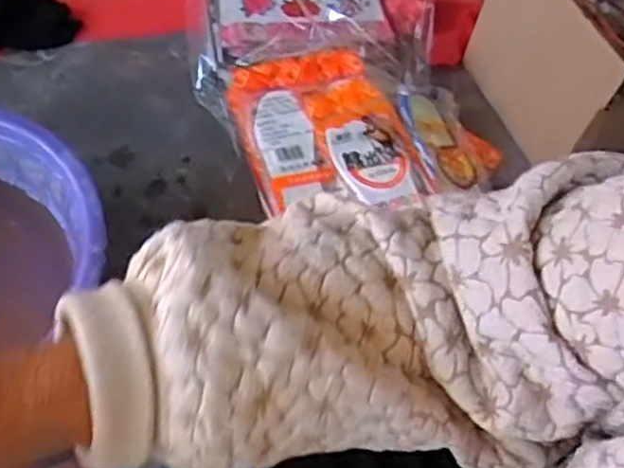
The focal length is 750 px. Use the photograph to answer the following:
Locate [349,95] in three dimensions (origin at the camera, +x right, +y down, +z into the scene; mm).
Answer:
(38, -143, 762)

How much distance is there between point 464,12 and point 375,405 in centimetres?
68.9

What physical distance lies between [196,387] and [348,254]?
0.09 metres

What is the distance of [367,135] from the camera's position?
0.74m

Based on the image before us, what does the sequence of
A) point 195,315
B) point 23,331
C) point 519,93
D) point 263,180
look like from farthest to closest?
point 519,93 → point 263,180 → point 23,331 → point 195,315

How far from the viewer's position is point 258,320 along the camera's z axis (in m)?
0.27

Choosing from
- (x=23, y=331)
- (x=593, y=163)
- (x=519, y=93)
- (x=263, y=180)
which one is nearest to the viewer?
(x=593, y=163)

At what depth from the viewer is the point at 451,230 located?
1.011ft

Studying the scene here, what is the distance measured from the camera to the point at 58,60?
79.3 cm

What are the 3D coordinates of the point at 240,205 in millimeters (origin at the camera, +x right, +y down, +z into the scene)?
(-69, -29, 719)

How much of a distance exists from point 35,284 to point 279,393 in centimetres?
43.4

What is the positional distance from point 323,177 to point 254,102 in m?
0.12

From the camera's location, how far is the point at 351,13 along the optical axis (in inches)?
32.73

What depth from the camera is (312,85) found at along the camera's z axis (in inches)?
30.37

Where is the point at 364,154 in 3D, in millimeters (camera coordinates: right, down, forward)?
(49, -78, 727)

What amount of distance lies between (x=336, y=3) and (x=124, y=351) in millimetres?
653

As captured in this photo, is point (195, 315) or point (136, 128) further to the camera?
point (136, 128)

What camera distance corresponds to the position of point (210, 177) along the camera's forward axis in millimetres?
743

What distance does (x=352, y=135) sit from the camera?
737 mm

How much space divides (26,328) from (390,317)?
433 millimetres

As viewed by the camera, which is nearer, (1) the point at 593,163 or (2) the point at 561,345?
(2) the point at 561,345

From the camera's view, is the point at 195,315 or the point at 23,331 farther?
the point at 23,331

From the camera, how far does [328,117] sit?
75.4cm
